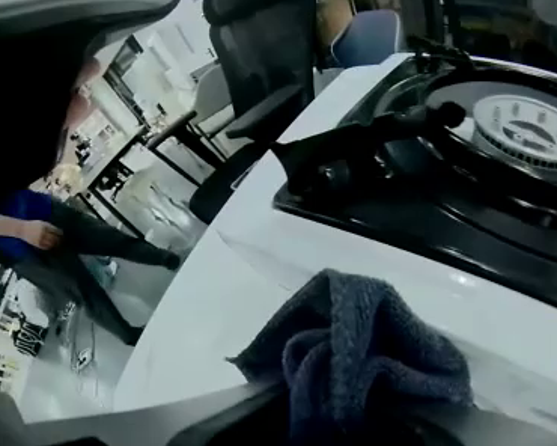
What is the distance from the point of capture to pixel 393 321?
70mm

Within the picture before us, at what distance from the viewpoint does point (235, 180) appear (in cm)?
93.7

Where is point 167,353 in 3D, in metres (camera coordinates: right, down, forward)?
(-0.106, 0.113, 0.183)

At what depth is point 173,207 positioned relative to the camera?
84.94 inches

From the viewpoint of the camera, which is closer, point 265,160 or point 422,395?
point 422,395

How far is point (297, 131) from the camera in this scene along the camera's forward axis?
0.337 metres

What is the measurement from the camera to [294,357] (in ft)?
0.261

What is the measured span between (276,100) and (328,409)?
0.588m

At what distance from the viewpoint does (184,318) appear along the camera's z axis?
198mm

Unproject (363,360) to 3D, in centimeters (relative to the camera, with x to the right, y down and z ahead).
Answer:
(2.8, 4.7, 6.5)

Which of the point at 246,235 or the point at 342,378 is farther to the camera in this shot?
the point at 246,235

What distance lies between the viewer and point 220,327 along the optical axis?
0.567ft

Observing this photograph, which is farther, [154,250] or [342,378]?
[154,250]

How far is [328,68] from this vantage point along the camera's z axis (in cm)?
307.2

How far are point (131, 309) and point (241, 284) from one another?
1.834 m

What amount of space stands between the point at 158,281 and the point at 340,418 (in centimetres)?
180.4

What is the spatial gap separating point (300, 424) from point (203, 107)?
171.7 cm

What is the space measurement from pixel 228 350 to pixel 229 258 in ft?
0.290

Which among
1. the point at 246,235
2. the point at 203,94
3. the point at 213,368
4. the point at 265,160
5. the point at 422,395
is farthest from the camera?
the point at 203,94

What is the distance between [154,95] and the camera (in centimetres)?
435.0

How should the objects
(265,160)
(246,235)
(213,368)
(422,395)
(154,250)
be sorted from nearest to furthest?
(422,395)
(213,368)
(246,235)
(265,160)
(154,250)

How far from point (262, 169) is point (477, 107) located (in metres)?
0.246

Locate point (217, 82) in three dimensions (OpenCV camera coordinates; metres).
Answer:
(-0.404, -0.895, 1.395)
